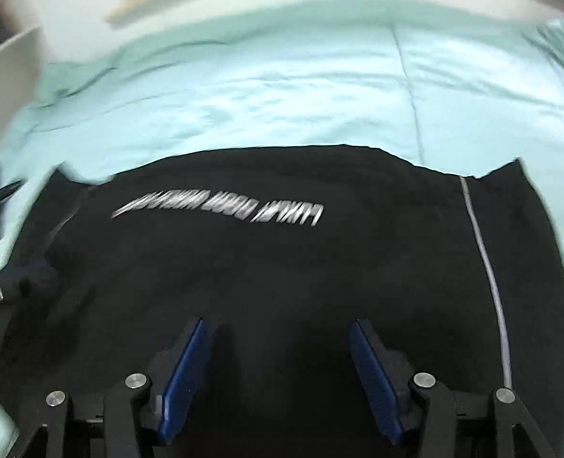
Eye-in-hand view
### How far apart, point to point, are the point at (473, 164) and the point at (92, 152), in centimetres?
The distance is about 57.8cm.

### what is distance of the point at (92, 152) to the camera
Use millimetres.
Its depth is about 441mm.

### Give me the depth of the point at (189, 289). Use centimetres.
I'd say 14.0cm.

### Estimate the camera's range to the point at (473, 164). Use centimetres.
Close to 26.0cm.

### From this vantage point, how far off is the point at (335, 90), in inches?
Roughly 15.1in from the viewpoint.

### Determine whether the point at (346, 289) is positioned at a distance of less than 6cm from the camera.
No

